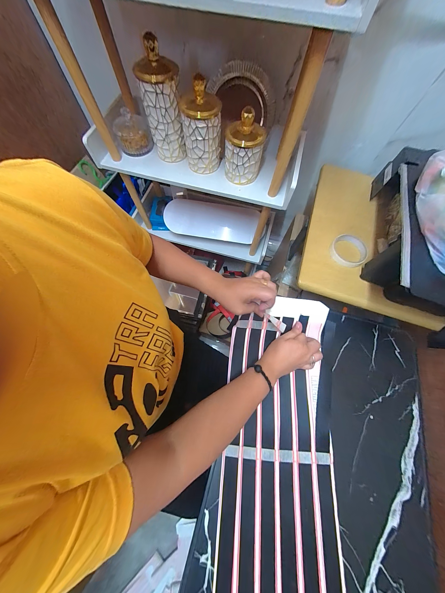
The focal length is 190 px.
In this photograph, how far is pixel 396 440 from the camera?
376 millimetres

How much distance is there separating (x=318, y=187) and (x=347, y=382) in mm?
569

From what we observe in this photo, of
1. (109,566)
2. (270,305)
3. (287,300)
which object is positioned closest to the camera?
(270,305)

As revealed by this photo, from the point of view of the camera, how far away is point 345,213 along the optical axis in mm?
539

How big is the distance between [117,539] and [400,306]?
0.629 m

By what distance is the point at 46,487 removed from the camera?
0.156m

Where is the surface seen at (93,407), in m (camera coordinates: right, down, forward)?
(-0.129, 0.112, 0.188)

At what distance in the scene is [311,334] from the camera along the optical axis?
0.431 meters

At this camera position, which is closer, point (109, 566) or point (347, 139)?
point (347, 139)

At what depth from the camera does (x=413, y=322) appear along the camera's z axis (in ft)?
1.464

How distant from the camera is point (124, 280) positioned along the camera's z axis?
0.234 metres

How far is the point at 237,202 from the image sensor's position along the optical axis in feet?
2.725

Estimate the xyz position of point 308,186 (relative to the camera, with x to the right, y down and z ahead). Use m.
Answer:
(0.372, -0.475, 0.810)

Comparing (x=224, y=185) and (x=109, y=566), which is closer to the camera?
(x=224, y=185)

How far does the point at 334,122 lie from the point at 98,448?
1006 millimetres

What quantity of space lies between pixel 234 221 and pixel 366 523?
86.6cm

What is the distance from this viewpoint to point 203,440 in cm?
28.6

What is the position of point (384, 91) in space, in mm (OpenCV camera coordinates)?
(458, -583, 532)

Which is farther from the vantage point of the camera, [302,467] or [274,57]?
[274,57]

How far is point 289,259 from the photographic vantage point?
0.700 m

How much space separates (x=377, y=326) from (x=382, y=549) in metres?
0.401

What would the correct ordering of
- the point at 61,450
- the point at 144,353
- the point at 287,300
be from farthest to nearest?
the point at 287,300, the point at 144,353, the point at 61,450

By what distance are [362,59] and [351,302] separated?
651 mm
